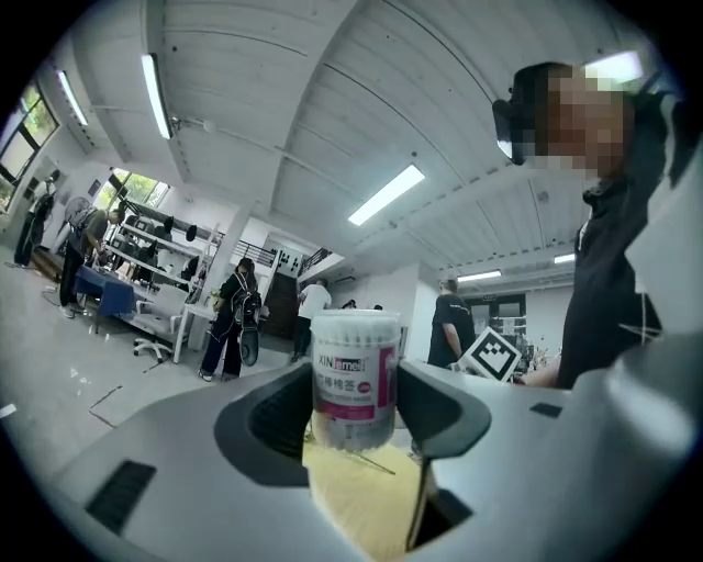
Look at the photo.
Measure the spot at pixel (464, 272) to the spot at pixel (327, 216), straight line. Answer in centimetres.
Roughly 328.4 cm
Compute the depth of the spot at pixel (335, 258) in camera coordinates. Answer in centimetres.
Roughly 454.3 cm
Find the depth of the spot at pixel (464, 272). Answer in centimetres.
Roughly 346.8 cm
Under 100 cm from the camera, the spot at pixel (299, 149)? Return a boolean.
False
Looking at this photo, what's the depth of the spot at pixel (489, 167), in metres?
Roughly 1.298 m
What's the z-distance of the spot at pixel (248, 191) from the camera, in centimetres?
Roughly 257.2 cm
